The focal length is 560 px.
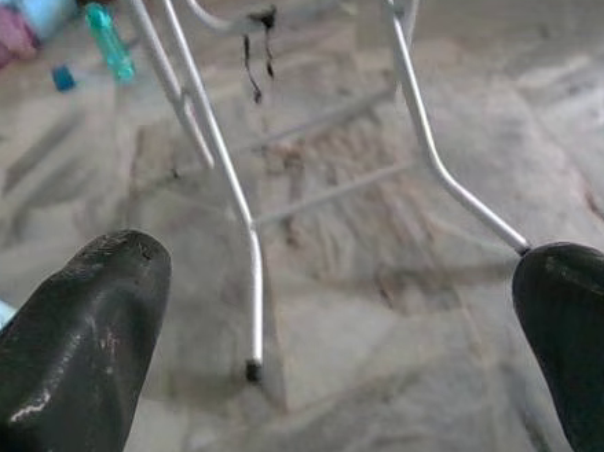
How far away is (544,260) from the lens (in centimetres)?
9.0

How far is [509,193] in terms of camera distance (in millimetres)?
1012

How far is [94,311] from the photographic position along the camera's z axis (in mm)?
69

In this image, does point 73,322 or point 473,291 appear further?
point 473,291

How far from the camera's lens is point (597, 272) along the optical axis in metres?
0.08

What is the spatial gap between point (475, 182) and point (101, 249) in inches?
40.57

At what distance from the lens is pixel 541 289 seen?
0.293ft

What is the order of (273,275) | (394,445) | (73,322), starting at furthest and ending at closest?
(273,275)
(394,445)
(73,322)

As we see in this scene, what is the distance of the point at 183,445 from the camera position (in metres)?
0.82

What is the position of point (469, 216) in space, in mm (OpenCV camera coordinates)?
(303, -16, 993)

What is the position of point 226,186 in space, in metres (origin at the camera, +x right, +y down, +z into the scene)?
(-0.118, -0.061, 0.862)

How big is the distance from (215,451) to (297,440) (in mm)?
123

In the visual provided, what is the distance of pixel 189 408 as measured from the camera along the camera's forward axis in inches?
33.68

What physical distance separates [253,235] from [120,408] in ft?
2.68

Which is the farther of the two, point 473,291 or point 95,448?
point 473,291

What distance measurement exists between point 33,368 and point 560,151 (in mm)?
1133

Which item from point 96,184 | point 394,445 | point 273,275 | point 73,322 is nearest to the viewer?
point 73,322

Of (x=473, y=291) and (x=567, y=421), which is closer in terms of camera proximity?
(x=567, y=421)

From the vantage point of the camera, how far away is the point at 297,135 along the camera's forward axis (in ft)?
4.12

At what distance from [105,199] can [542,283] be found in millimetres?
1260

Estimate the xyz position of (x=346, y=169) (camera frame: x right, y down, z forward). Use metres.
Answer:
(0.091, -0.115, 1.146)

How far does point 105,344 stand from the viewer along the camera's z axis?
0.231 feet

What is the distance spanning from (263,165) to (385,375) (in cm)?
56.7
